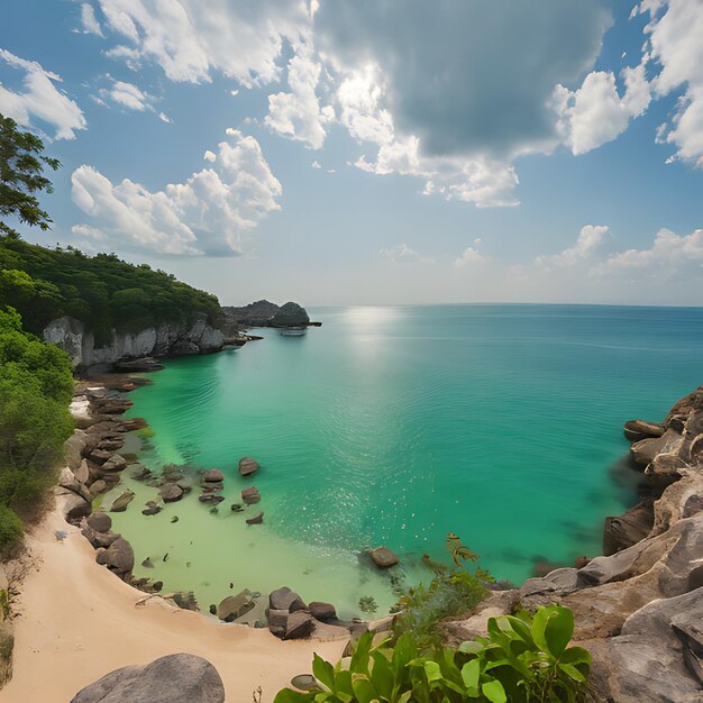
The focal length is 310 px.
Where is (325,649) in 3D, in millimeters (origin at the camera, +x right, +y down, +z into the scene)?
(-712, 8042, 8445)

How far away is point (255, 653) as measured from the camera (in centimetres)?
837

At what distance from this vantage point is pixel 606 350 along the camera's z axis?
3088 inches

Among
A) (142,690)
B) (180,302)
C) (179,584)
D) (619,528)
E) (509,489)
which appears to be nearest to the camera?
(142,690)

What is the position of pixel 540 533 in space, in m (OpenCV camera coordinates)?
(9.38, 9.04, 15.52)

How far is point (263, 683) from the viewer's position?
6965 mm

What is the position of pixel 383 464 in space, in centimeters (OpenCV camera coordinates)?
(228, 803, 2227)

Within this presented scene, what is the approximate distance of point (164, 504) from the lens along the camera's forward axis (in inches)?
651

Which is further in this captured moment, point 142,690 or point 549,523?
point 549,523

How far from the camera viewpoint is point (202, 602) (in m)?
10.9

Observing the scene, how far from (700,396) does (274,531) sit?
25.2 m

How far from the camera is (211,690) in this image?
5.02 metres

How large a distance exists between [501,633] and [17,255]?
5515 centimetres

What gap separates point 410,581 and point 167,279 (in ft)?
257

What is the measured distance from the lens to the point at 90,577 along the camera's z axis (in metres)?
10.6

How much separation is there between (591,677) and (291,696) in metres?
3.91

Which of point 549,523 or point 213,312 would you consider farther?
point 213,312

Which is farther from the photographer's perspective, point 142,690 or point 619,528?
point 619,528

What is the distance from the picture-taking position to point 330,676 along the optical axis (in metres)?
4.00

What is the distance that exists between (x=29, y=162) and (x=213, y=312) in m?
50.1

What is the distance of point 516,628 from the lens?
3.94 meters

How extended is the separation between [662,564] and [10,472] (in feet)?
68.1

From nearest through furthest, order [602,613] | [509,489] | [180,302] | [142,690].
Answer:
[142,690] < [602,613] < [509,489] < [180,302]
